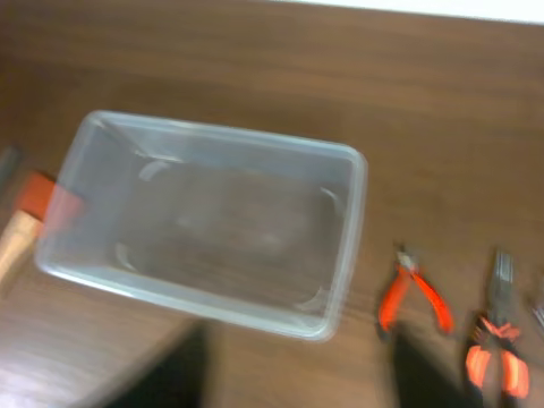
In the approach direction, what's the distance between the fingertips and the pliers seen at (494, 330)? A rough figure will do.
About 9 in.

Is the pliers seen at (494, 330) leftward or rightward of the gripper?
Right.

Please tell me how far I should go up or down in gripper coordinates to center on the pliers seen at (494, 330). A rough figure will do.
Down: 8 in.

